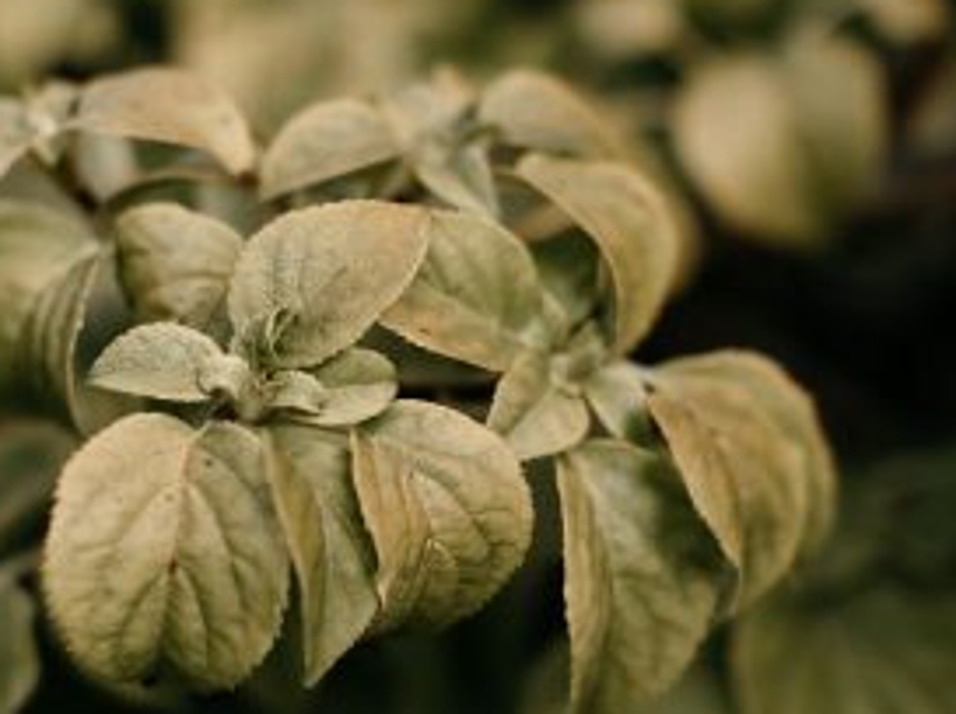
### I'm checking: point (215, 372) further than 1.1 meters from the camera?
No

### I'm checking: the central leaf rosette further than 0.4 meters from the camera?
Yes

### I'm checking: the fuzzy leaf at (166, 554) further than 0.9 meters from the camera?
No

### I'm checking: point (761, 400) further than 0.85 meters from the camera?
No

